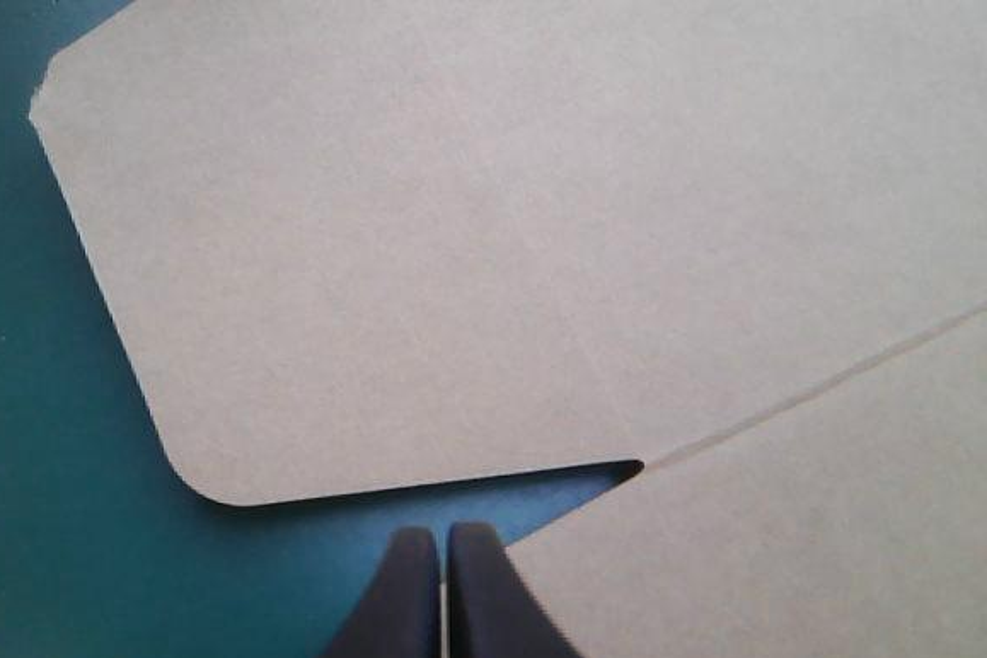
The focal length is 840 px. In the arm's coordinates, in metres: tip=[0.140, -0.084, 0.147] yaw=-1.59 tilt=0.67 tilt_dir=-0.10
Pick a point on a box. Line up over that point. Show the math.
Box: at (546, 258)
Going straight down, the gripper lands at: (421, 605)
Offset right in the image ≈ 0.035 m
Offset up in the image ≈ 0.088 m
Image right, in the arm's axes = (cos(yaw), sin(yaw)) = (cos(-1.59), sin(-1.59)) = (-0.019, -1.000)
Image up, in the arm's axes = (-sin(yaw), cos(yaw)) = (1.000, -0.019)
Move = offset right × image right + offset up × image up = 0.035 × (-0.019, -1.000) + 0.088 × (1.000, -0.019) = (0.087, -0.037) m
Goal = tip + move = (0.140, -0.084) + (0.087, -0.037) = (0.227, -0.121) m
Distance to move = √(0.087² + (-0.037)²) = 0.095 m
Lined up to begin with (within 0.02 m)? 0.095 ≥ 0.02, so no
